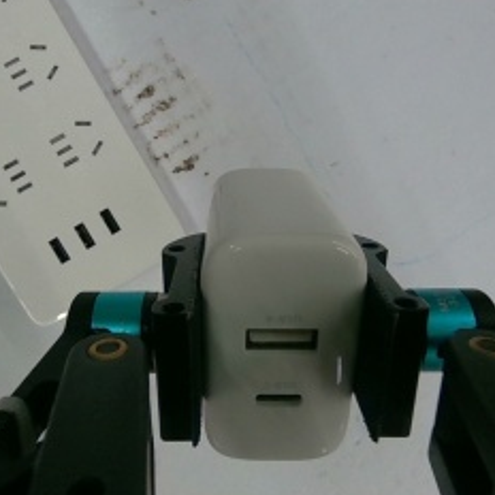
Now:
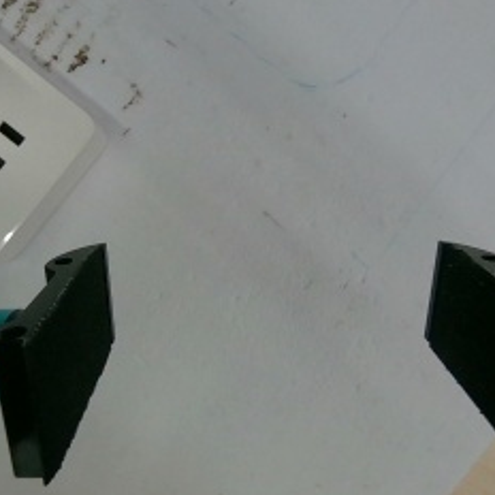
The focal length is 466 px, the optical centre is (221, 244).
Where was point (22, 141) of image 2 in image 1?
[117, 231]
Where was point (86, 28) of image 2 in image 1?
[202, 141]
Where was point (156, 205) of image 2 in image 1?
hidden
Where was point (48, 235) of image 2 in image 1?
hidden
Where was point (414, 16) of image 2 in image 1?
[480, 230]
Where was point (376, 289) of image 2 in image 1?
[367, 454]
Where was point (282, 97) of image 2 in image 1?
hidden
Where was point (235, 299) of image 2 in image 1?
hidden
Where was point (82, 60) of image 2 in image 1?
[188, 166]
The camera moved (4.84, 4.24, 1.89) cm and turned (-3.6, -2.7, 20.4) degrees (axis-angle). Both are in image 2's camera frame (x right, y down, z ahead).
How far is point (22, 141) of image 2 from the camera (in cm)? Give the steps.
Match in image 1: (117, 231)
Lens distortion: small
Without the rotation = (117, 231) rotated by (3.6, 2.7, -20.4) degrees = (136, 235)
Shift in x = 136 − 22 = 114 px
Pixels from centre = 136 − 221 = -85 px
Depth = (focal length × move right − pixels from centre × move ahead) / shift = (466 × 4.84 − (-85) × 1.89) / 114 = (2255.44 − (-160.65)) / 114 = 2416.09 / 114 = 21.2 cm
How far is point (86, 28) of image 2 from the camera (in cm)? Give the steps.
Match in image 1: (202, 141)
Lens distortion: small
Without the rotation = (202, 141) rotated by (3.6, 2.7, -20.4) degrees = (183, 120)
Shift in x = 183 − 86 = 97 px
Pixels from centre = 183 − 221 = -38 px
Depth = (focal length × move right − pixels from centre × move ahead) / shift = (466 × 4.84 − (-38) × 1.89) / 97 = (2255.44 − (-71.82)) / 97 = 2327.26 / 97 = 24.0 cm
